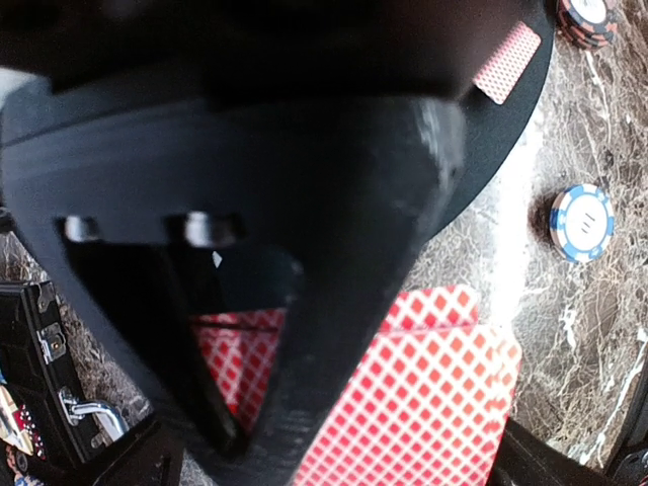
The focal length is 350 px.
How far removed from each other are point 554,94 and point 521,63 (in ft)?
0.094

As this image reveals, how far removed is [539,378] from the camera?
17.6 cm

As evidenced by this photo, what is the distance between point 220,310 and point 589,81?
0.224 meters

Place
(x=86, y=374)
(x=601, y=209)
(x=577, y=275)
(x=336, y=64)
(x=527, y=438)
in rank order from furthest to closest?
(x=86, y=374)
(x=577, y=275)
(x=601, y=209)
(x=527, y=438)
(x=336, y=64)

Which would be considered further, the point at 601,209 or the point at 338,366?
the point at 601,209

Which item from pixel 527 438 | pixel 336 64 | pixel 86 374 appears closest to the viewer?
pixel 336 64

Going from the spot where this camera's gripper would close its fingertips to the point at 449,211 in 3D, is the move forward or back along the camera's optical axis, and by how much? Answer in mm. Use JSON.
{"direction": "forward", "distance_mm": 76}

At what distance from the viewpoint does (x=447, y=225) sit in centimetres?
17.0

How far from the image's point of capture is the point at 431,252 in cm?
17.5

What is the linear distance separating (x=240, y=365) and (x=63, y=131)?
51 mm

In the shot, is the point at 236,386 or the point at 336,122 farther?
the point at 236,386

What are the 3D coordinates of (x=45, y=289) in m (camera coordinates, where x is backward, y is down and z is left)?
(-0.210, 0.034, 0.208)

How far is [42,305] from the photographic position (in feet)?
0.664

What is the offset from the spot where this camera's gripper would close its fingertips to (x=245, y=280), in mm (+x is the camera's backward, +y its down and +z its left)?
(-101, -33, 42)

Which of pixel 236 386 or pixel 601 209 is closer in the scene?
pixel 236 386

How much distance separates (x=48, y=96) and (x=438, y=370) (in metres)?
0.072

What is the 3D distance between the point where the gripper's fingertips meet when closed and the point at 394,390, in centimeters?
4.5

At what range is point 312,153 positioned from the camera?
28 mm

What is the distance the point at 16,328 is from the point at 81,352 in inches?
2.30

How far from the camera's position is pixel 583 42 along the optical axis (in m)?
0.134

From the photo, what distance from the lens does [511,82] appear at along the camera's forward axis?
5.56 inches

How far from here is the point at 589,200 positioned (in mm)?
139

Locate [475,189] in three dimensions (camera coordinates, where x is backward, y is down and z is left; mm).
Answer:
(-164, -28, -82)

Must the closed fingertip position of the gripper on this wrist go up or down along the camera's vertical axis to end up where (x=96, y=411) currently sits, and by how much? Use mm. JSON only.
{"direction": "down", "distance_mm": 77}

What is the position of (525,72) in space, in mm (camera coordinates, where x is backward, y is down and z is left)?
(-149, -93, -114)

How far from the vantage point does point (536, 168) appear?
0.521 feet

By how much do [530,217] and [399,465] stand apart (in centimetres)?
15.5
